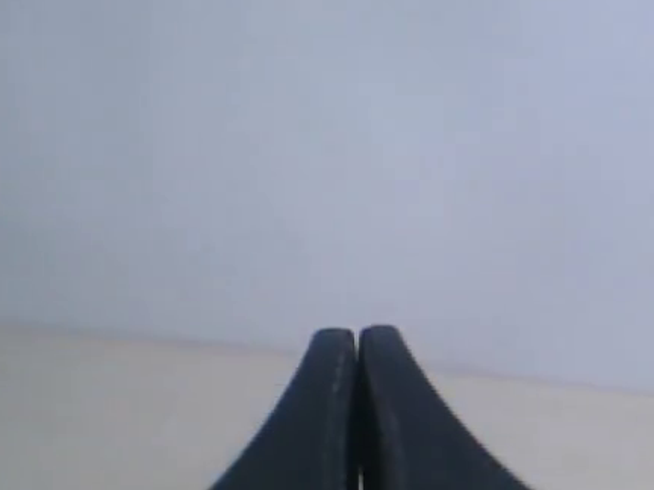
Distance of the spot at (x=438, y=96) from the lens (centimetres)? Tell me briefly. In this image, the depth of the spot at (x=438, y=96) is roughly 64.0 cm.
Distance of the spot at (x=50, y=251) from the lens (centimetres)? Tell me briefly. In this image, the depth of the spot at (x=50, y=251) is roughly 90.4 cm.
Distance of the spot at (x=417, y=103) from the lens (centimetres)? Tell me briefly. In this image, the depth of the spot at (x=417, y=103) is roughly 65.1 cm.
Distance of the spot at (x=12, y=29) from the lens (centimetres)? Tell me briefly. In this image, the depth of the spot at (x=12, y=29) is roughly 74.7 cm.
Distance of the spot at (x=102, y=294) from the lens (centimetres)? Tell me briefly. In this image, the depth of the spot at (x=102, y=294) is roughly 91.5 cm.
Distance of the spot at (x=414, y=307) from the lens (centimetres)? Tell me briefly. In this image, the depth of the spot at (x=414, y=307) is roughly 77.6 cm.
